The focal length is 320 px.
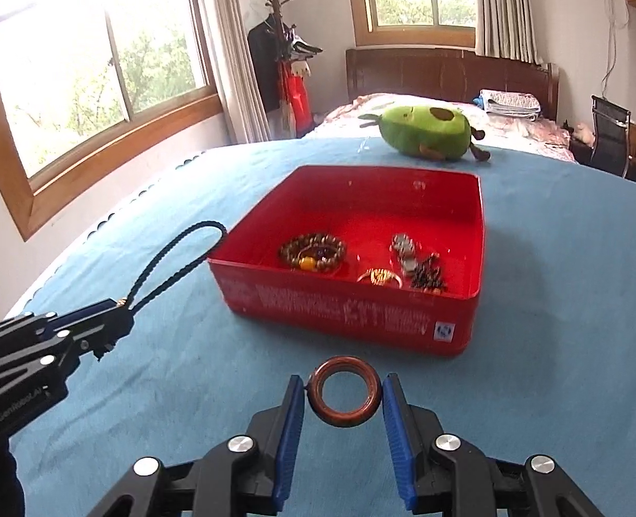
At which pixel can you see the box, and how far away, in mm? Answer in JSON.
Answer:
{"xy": [343, 312], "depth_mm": 259}

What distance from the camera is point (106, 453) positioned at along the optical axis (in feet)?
0.690

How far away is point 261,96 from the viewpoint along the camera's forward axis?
2.129 meters

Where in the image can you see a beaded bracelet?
(313, 253)

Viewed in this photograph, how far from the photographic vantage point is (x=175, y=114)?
1.622 m

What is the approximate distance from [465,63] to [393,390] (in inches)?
110.85

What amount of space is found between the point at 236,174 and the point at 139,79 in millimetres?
1427

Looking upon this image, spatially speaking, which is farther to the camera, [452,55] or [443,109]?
[452,55]

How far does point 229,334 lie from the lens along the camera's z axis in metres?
0.305

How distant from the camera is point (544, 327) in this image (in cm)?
24.1

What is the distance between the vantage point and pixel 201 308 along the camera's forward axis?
341mm

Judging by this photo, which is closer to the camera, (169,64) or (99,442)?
(99,442)

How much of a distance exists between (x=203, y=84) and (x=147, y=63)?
19.57 inches

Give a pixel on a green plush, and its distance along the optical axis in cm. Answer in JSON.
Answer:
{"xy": [424, 132], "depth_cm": 54.4}

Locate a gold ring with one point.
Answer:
(380, 276)

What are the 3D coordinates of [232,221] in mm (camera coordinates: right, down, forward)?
(-136, -62, 497)

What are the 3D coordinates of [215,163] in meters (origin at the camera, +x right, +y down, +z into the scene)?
(-0.268, -0.253, 0.788)

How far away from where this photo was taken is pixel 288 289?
10.59 inches

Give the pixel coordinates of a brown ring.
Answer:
(344, 398)

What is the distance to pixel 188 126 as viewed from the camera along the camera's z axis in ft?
5.670

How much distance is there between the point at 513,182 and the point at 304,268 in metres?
0.404
